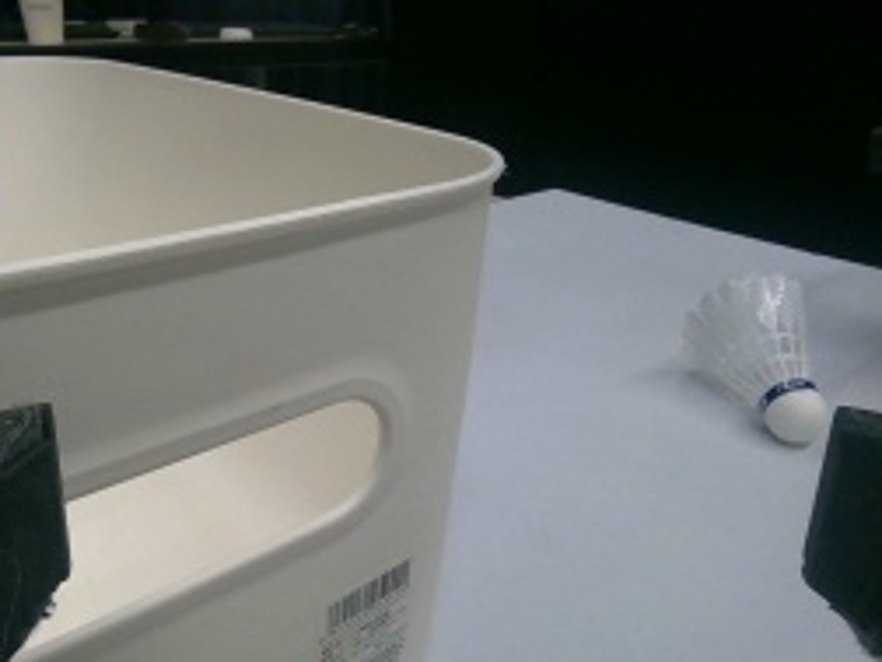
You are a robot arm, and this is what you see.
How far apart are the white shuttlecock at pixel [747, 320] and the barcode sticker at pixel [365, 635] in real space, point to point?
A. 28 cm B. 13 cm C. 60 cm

A

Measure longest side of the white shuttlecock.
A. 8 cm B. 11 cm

A

